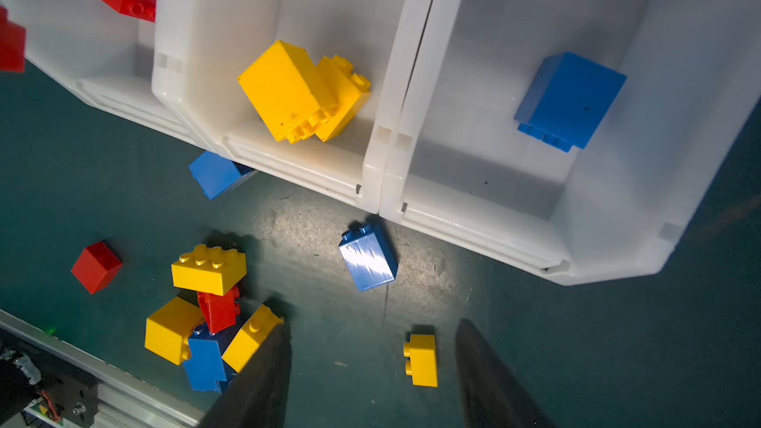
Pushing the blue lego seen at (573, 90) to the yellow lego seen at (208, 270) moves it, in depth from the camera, farther
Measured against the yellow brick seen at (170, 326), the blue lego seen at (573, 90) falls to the right in the image.
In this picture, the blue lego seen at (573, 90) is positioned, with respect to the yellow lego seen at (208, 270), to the right.
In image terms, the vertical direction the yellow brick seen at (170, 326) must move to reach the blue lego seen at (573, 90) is up.
